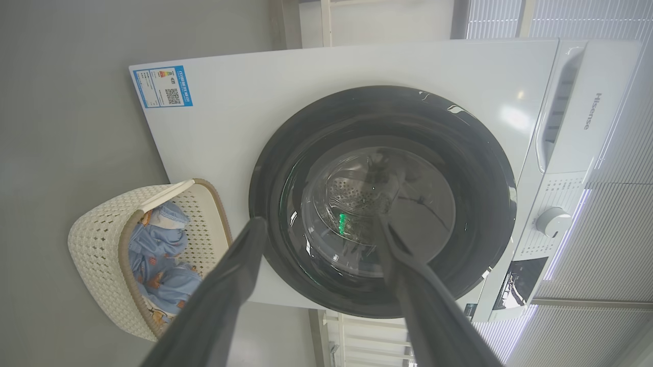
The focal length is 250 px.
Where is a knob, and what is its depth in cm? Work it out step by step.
Pixel: (554, 222)
Opposite edges: (544, 234), (563, 210)
Apparent size = √((563 - 544)² + (234 - 210)²) = 31 px
True size ≈ 5.3 cm
Depth = focal length · true size / apparent size = 250 · 5.3 / 31 = 42.7 cm
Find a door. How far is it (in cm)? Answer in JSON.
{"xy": [286, 168], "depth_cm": 44.2}
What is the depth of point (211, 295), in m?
0.071
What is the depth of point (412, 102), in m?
0.363
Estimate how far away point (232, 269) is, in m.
0.079
